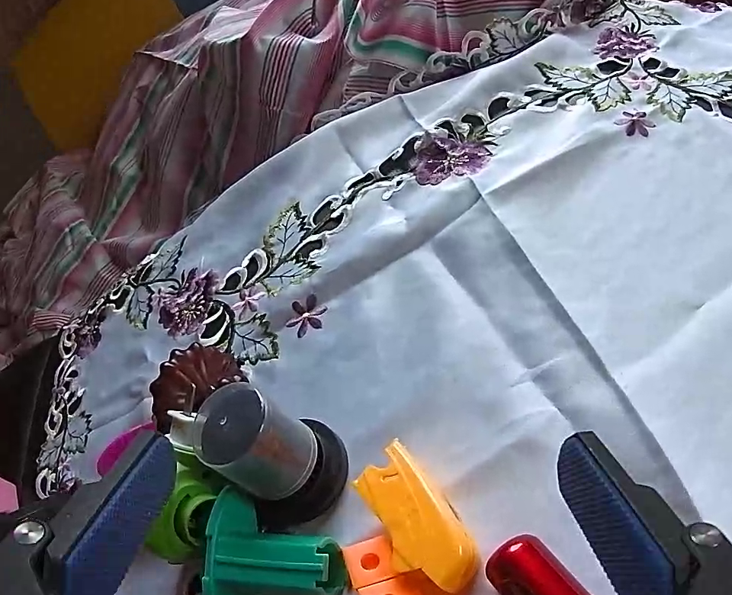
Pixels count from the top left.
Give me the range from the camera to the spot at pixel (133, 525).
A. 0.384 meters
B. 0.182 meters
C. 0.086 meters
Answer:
C
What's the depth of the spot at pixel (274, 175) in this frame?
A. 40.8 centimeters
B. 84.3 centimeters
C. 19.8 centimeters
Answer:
A
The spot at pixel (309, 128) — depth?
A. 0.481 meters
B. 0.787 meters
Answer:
A
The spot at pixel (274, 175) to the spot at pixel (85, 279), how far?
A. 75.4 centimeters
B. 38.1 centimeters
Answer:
B
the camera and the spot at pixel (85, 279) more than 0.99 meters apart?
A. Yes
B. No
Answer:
B
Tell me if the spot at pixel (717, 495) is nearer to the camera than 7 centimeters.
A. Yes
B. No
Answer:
B
